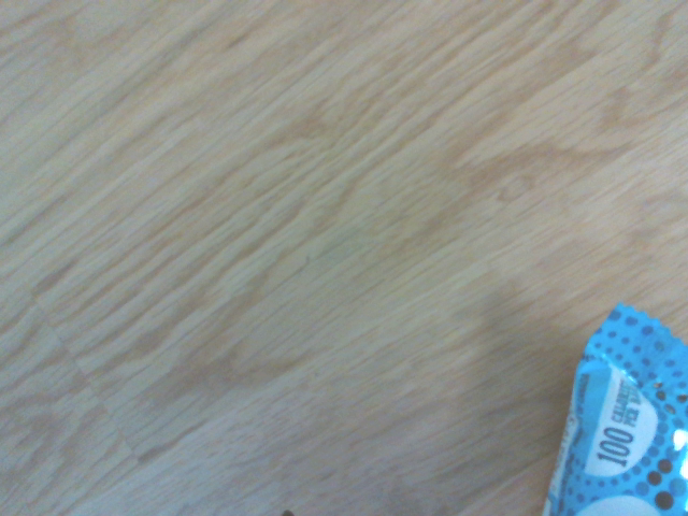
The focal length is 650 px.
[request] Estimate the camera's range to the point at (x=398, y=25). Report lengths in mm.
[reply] Depth: 160 mm.
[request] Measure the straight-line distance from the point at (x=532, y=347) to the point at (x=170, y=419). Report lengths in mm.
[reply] I'd say 88 mm.
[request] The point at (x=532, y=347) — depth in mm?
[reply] Estimated at 157 mm.
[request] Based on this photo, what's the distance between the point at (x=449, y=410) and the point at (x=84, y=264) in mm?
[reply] ~95 mm
